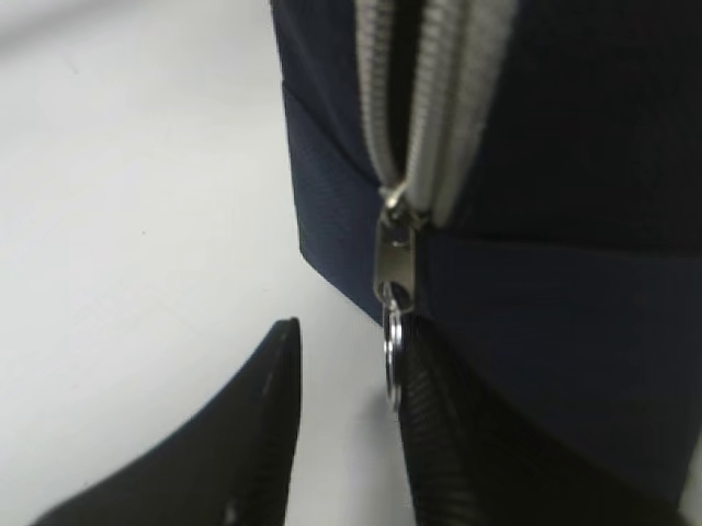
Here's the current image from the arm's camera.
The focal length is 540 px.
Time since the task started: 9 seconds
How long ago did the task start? 9 seconds ago
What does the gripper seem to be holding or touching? The zipper's pull tab
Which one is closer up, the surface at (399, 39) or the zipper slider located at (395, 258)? the surface at (399, 39)
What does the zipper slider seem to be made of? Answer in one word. Metal
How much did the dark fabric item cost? Can't tell from the photo
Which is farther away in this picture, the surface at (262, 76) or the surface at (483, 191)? the surface at (262, 76)
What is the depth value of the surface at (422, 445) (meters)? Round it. roughly 0.10 m
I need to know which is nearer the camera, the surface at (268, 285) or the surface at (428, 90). the surface at (428, 90)
